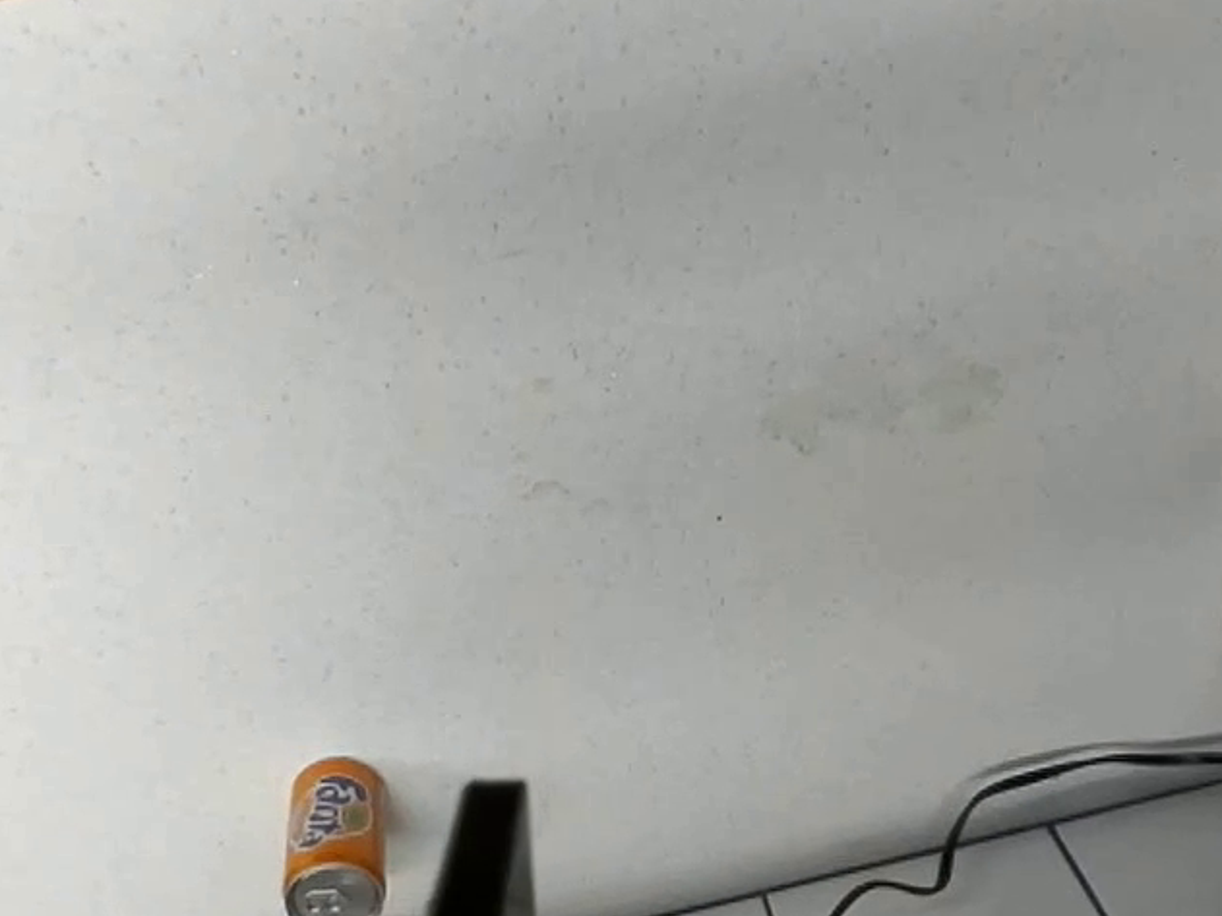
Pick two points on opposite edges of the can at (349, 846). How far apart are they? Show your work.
True span ≈ 5.3 cm
Edges: (287, 846), (384, 846)
Span in pixels = 384 - 287 = 97 px
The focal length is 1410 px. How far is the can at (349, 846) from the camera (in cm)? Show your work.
Distance = focal length × true span / span in pixels = 1410 × 5.3 / 97 = 77.0 cm
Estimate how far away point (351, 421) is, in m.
0.748
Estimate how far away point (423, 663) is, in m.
0.836
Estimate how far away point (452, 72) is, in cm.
66.3
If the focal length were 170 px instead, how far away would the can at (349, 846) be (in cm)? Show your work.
Distance = focal length × true span / span in pixels = 170 × 5.3 / 97 = 9.3 cm
